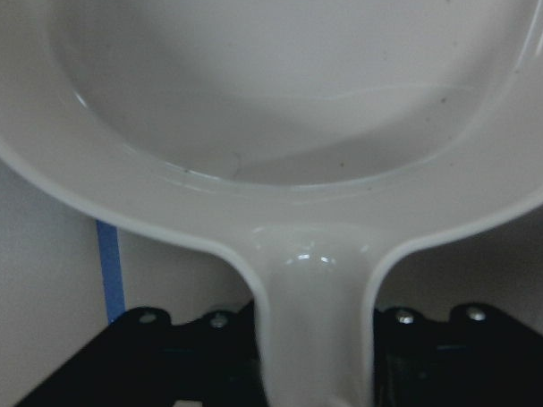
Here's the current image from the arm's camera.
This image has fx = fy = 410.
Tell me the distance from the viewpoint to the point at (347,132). 16.9 cm.
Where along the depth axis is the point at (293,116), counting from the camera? 16.8 cm.
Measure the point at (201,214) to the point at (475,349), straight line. 9.3 cm.
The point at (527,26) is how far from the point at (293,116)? 9.8 cm.
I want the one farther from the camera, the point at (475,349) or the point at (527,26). The point at (527,26).
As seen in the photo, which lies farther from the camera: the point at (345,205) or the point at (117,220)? The point at (345,205).
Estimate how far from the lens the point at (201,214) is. 14.6 cm.
